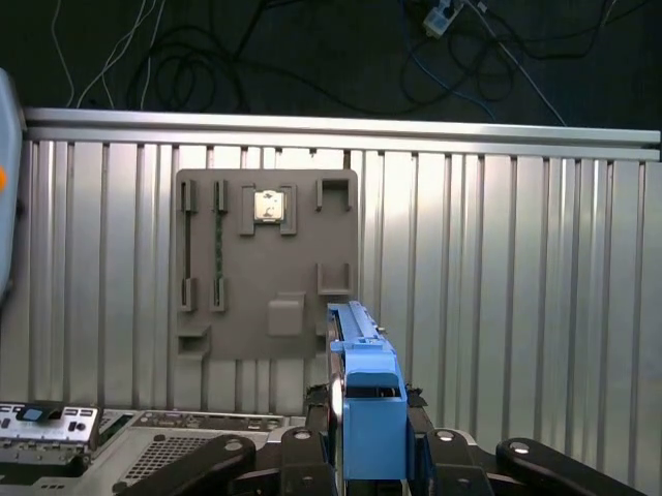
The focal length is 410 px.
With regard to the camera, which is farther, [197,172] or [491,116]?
[491,116]

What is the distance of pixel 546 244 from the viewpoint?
48.6 centimetres

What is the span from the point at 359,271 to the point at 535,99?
45.57 inches

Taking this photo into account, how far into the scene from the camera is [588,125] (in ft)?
4.303

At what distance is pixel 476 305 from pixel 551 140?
0.218 metres

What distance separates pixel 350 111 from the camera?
50.94 inches

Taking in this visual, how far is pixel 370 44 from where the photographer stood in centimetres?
129.0

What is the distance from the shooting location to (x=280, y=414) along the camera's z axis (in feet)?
1.554

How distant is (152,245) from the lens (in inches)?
18.52

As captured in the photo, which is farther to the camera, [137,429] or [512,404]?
[512,404]

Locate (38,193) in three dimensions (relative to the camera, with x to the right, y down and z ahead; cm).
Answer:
(-33.8, -6.9, 46.8)

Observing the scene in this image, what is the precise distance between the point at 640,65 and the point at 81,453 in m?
1.738

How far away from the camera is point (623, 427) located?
491 mm

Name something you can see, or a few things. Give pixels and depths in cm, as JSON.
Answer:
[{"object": "grey slotted fixture plate", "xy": [267, 264], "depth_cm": 46.7}]

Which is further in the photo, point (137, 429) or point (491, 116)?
point (491, 116)

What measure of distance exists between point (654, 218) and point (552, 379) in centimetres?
23.2

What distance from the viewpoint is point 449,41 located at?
1.296m

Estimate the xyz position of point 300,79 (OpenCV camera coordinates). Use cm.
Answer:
(-9.6, -55.0, 128.7)
